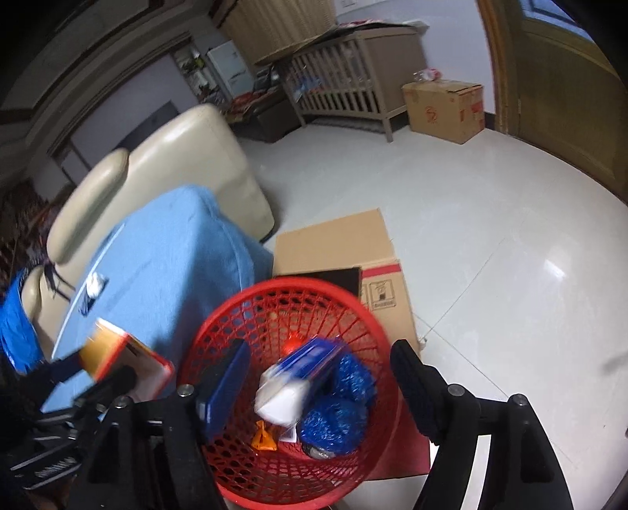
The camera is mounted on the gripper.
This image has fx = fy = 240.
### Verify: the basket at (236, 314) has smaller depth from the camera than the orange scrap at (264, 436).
No

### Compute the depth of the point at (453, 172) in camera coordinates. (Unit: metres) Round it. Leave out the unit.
1.05

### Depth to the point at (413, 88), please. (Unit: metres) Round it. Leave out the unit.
1.10

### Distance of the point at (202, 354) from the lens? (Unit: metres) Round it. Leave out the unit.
0.25

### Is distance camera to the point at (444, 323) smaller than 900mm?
Yes

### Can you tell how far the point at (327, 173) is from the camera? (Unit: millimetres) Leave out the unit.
1431

